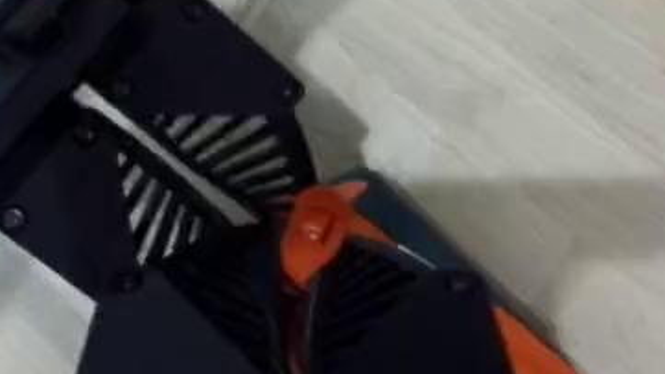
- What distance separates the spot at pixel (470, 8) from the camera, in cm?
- about 31.1 cm
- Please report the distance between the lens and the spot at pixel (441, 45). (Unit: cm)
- about 31.2 cm
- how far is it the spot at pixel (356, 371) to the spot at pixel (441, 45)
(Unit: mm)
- about 206 mm
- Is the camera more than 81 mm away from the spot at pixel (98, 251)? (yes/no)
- yes
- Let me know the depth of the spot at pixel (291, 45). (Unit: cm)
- about 32.0 cm
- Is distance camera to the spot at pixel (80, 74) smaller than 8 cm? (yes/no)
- no
